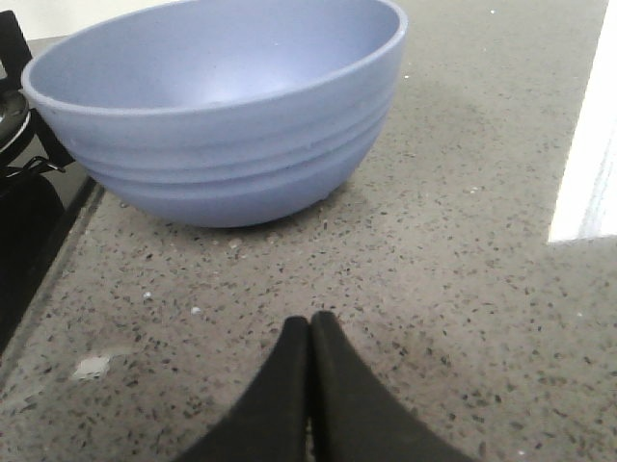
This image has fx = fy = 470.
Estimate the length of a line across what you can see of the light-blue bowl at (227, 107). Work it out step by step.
Physical size ≈ 12.0 cm
Edge pixels: (40, 113), (386, 113)
Size in the image = 386 − 40 = 346 px
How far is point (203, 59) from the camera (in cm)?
26.6
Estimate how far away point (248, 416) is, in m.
0.072
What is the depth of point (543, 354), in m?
0.147
